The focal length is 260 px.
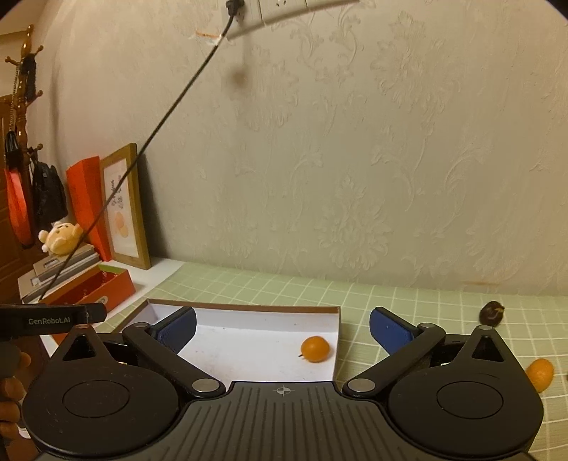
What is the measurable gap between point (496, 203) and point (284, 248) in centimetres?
39.7

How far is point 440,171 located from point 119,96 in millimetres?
834

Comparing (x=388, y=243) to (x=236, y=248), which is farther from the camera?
(x=236, y=248)

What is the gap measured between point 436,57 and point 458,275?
352mm

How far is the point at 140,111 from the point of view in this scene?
0.57 meters

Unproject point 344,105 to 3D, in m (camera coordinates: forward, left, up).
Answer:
(0.367, -0.094, 0.218)

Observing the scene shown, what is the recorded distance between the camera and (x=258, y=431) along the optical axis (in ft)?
0.14

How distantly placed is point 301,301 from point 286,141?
0.27 metres

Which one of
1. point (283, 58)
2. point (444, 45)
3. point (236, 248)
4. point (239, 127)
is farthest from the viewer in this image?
point (236, 248)

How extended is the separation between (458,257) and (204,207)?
20.74 inches

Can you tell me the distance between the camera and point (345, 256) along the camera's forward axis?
18.55 inches

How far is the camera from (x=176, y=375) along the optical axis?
0.06 meters

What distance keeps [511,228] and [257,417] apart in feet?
1.48

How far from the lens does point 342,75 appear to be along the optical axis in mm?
346

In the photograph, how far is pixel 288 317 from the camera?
0.35m

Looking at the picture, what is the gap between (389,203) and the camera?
39.8cm

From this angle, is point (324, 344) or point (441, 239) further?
point (441, 239)

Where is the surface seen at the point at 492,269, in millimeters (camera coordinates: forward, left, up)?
(345, -347, -41)

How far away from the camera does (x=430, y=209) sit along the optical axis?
1.210ft

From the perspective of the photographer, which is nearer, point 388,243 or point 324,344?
point 324,344

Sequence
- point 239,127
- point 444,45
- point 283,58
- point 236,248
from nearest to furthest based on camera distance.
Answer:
1. point 444,45
2. point 283,58
3. point 239,127
4. point 236,248

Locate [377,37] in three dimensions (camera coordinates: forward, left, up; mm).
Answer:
(294, -140, 316)

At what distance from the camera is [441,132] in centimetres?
31.6
